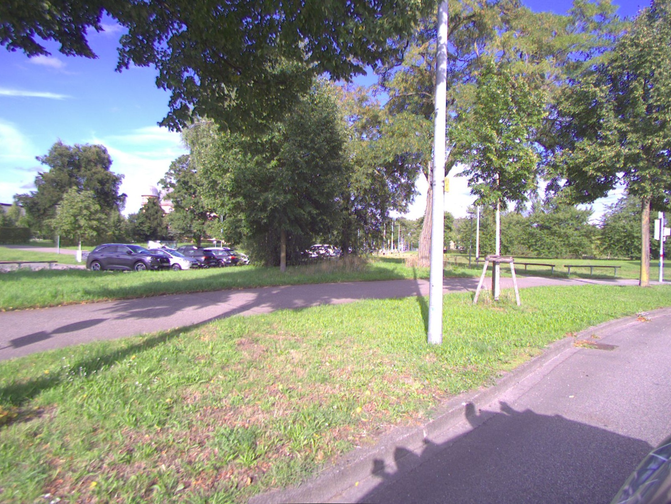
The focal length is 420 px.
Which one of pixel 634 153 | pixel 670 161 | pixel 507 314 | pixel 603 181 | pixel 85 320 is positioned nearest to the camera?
pixel 85 320

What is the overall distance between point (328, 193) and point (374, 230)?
55.5 feet

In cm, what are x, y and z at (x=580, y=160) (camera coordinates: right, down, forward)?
(939, -339, 1613)

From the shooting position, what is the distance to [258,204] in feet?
50.5

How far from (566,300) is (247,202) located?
12329 mm

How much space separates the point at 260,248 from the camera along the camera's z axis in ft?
86.1

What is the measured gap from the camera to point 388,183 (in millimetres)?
25268

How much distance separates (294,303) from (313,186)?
6.83 m

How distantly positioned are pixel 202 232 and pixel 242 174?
2248 inches

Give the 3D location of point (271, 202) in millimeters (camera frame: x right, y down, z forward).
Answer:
(-2321, -1740, 15078)

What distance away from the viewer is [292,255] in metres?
23.4

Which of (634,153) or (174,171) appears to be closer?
(634,153)

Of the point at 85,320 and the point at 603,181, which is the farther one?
the point at 603,181

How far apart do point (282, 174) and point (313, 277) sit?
3.80 metres

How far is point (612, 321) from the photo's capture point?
848 cm

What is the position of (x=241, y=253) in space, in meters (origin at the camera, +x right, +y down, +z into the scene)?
(-6.00, 0.10, 26.52)

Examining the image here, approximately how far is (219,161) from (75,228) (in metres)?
25.6

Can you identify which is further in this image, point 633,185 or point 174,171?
point 174,171

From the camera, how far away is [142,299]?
991 cm

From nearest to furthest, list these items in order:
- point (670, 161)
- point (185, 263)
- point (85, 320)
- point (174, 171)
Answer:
point (85, 320) → point (670, 161) → point (185, 263) → point (174, 171)

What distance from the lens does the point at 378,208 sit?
2927cm

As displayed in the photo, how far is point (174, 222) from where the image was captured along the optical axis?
216 feet

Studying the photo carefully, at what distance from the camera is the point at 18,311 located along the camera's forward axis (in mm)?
8186
